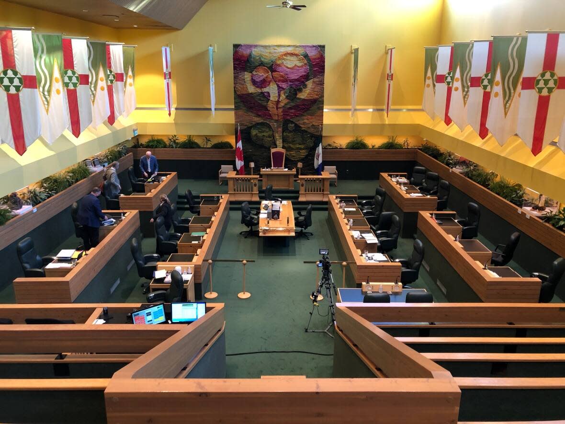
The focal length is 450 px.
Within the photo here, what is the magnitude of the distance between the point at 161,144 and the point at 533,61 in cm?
1213

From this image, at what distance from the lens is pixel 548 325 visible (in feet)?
15.4

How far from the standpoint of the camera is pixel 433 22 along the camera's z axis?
15422 millimetres

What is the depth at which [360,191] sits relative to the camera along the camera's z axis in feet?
47.7

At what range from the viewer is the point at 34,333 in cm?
329

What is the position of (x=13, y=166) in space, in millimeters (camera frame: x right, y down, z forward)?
(-5042, -844, 8500)

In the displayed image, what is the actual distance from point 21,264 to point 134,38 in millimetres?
10105

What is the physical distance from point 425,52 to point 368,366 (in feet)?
40.7

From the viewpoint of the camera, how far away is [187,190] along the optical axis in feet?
38.6

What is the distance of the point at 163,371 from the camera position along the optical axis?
2668 mm

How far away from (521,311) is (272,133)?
458 inches

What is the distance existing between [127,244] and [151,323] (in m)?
4.41

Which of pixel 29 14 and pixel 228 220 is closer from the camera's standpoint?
pixel 29 14

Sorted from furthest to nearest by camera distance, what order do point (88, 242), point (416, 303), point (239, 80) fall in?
point (239, 80), point (88, 242), point (416, 303)

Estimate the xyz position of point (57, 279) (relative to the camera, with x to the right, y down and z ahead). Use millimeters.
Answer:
(-3220, 960, 6492)

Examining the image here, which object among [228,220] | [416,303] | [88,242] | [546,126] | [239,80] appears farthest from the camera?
[239,80]

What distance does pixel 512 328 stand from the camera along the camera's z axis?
4656 mm

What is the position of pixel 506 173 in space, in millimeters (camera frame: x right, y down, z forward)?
(4912, -841, 9945)

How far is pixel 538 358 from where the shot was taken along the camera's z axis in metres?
3.41

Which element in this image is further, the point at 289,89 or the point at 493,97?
the point at 289,89

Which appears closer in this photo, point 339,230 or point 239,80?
point 339,230

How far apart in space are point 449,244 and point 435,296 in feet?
3.27

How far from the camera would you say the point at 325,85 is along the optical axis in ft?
52.6
